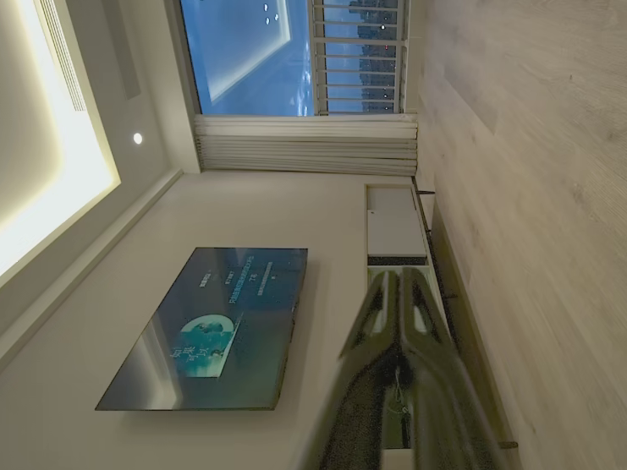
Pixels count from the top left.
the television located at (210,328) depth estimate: 2.3 m
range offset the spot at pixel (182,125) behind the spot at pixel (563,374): 3.3 m
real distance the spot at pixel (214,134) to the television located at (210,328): 2.5 m
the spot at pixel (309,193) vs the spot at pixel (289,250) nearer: the spot at pixel (289,250)
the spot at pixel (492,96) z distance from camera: 1.6 m
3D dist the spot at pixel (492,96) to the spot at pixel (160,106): 3.5 m
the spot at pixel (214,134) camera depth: 4.3 m
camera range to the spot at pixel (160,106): 4.3 m
